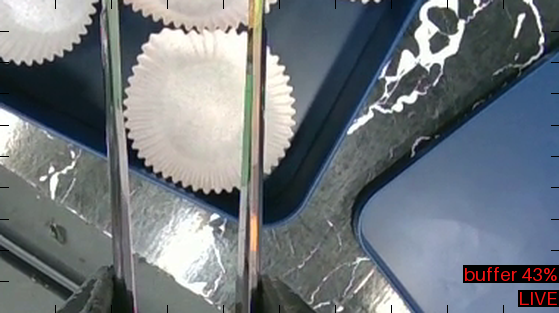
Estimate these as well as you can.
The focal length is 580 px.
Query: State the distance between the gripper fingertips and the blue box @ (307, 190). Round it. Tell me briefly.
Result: The blue box @ (307, 190) is located 4 inches from the end effector's fingertips.
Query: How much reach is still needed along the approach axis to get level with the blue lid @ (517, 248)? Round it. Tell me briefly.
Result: The approach depth from the fingertips to the blue lid @ (517, 248) is about 4 inches.
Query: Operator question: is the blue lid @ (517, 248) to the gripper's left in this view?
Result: No.
